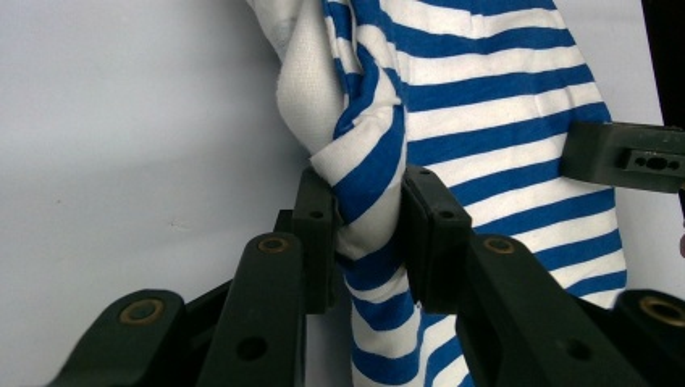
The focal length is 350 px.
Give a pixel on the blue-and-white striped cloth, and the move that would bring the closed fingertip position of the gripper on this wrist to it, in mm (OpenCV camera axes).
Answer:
(493, 121), offset (47, -29, 21)

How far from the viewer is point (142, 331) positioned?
0.053m

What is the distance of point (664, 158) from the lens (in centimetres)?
13.0

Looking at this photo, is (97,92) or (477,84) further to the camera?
(477,84)

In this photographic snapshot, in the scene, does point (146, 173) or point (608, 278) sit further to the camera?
point (608, 278)

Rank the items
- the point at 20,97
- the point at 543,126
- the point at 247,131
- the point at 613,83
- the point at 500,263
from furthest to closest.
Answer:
the point at 613,83 → the point at 543,126 → the point at 247,131 → the point at 20,97 → the point at 500,263

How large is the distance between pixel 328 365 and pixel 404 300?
2.40 inches

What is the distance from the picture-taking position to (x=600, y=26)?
10.19 inches

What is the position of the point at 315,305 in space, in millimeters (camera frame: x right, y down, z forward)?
(-6, 25, 79)

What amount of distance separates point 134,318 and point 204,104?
76 millimetres

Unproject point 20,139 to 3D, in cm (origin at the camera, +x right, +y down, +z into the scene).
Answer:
(-8.3, -1.4, 8.9)

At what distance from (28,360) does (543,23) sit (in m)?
0.207

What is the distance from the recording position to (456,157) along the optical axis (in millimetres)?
121

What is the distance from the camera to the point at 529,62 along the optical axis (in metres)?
0.142

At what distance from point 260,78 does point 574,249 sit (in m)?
0.144

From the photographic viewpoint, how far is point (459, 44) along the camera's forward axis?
12.4 centimetres

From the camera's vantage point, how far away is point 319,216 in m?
0.076

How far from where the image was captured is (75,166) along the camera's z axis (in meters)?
0.095
